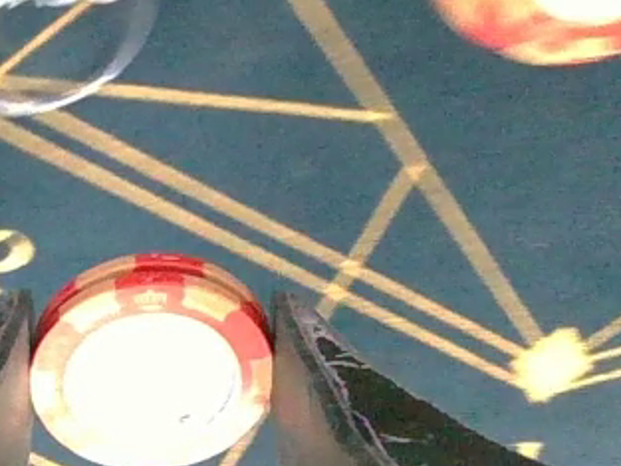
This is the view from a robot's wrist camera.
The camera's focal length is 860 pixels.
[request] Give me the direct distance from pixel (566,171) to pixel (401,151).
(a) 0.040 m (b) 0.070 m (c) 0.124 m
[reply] (a) 0.040 m
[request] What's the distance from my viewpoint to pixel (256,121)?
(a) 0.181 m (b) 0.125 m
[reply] (a) 0.181 m
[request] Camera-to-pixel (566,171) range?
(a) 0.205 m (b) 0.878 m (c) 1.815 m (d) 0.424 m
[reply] (a) 0.205 m
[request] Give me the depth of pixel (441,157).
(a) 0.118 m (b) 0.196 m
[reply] (b) 0.196 m
